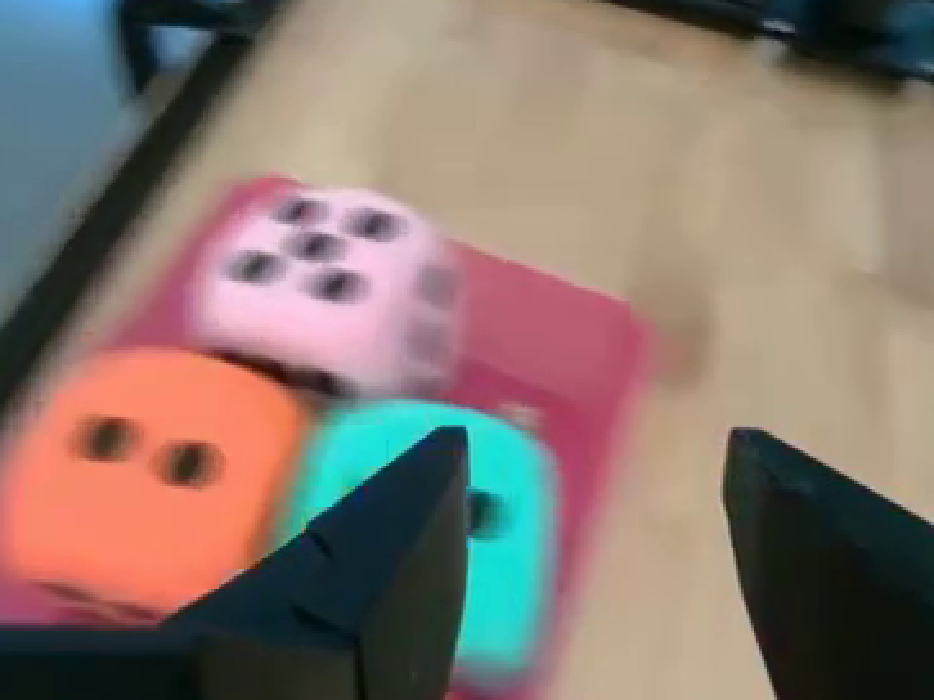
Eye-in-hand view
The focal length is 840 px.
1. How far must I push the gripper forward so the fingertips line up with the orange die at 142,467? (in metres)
0.124 m
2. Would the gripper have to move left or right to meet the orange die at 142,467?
left
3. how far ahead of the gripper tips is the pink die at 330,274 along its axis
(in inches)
7.3 in
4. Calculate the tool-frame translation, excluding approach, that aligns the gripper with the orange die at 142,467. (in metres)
left: 0.123 m, then down: 0.072 m
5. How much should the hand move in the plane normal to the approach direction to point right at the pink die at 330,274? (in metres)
left: 0.076 m, then down: 0.029 m
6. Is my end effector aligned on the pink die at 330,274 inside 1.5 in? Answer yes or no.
no
